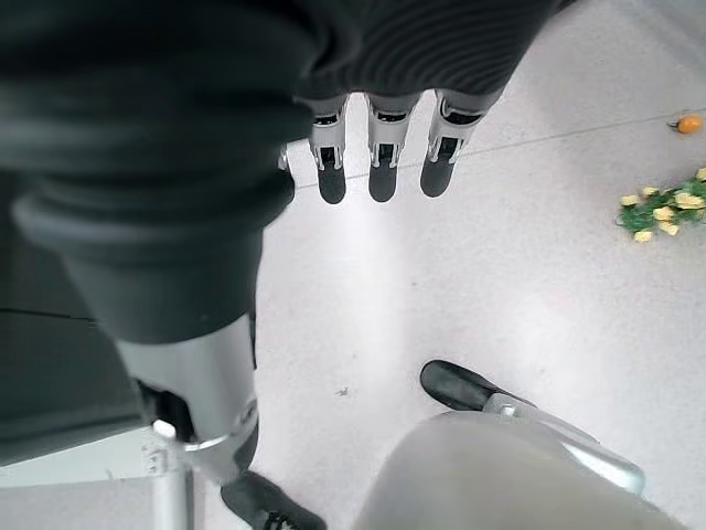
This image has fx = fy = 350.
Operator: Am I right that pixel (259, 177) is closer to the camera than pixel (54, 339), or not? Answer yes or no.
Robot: yes
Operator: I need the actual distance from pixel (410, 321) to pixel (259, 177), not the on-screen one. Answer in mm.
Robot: About 565 mm apart.
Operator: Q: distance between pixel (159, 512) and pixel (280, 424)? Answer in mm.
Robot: Straight line: 250 mm.
